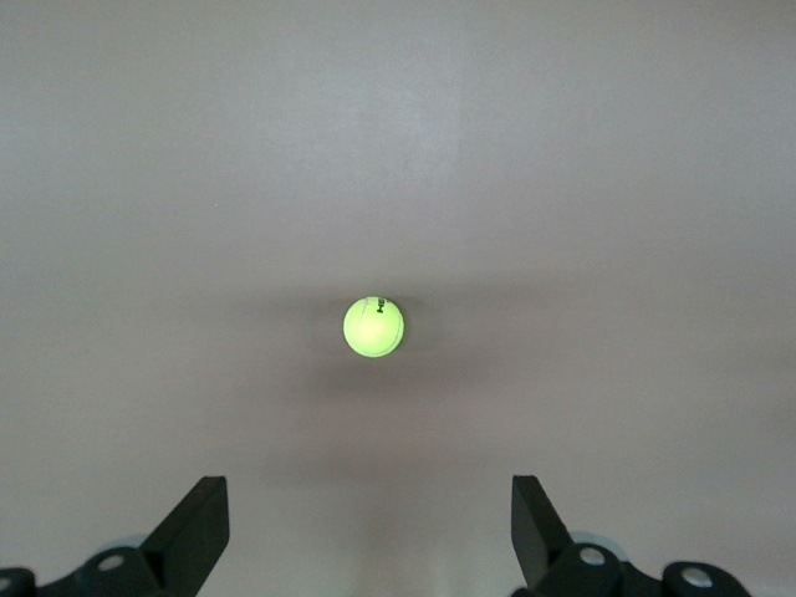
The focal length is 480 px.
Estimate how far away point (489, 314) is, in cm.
56.4
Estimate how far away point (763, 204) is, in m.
0.540
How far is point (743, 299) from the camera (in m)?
0.562
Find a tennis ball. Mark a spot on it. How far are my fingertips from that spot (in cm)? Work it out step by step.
Where the fingertips would meet: pixel (371, 486), depth ≈ 16.4 cm
Tennis ball: pixel (374, 320), depth ≈ 49.5 cm
Forward = object depth - fingertip depth = 49.5 - 16.4 = 33.1 cm
Right of the fingertips ≈ -1.7 cm
Down from the fingertips ≈ -4.6 cm
Total distance = √(forward² + right² + down²) = √(33.1² + (-1.7)² + (-4.6)²) = 33.5 cm
